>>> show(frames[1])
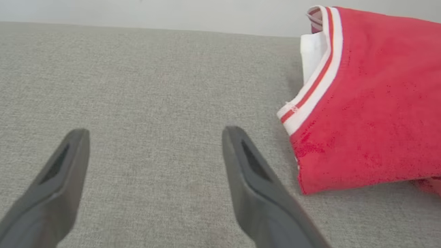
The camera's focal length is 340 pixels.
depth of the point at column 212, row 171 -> 21.3 centimetres.
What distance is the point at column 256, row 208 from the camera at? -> 8.5 centimetres.
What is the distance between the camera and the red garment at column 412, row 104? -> 20.3 centimetres.
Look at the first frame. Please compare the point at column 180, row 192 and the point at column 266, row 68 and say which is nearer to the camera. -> The point at column 180, row 192.
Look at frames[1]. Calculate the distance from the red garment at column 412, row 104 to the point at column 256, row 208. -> 15.6 centimetres.
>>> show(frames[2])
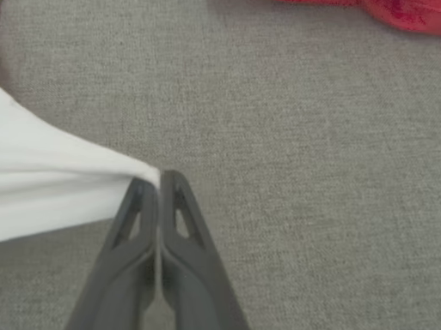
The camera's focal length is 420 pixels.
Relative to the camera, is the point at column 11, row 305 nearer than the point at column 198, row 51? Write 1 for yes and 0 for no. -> 1
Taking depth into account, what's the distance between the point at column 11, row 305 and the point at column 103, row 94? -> 8.7 centimetres.
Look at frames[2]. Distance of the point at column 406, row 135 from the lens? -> 17.2 centimetres.
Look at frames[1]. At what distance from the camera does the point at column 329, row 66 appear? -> 22.7 centimetres.
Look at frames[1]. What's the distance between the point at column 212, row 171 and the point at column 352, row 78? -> 10.4 centimetres.
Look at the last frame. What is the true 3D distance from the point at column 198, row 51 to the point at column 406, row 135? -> 9.1 centimetres.
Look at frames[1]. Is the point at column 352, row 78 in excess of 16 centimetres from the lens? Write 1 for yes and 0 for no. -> 1
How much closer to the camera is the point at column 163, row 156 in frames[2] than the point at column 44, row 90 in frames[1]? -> 8.3 centimetres.
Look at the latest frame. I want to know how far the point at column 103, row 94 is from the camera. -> 16.8 centimetres.
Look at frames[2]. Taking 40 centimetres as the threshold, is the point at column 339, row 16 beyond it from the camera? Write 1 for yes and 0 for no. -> 0
